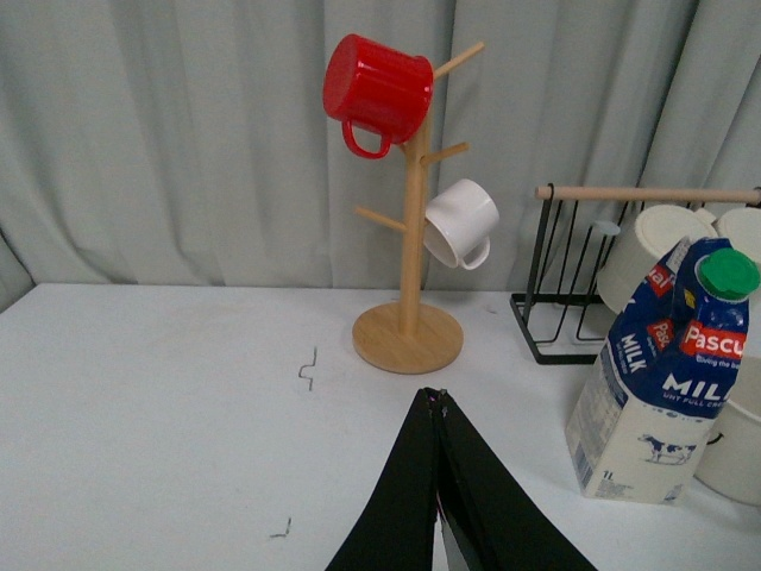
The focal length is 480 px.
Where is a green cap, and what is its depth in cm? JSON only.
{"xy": [728, 273], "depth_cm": 27.2}
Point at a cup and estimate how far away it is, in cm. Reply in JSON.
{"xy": [460, 217], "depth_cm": 46.7}
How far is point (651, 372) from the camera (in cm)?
29.9
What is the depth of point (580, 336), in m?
0.55
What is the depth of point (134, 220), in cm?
56.5
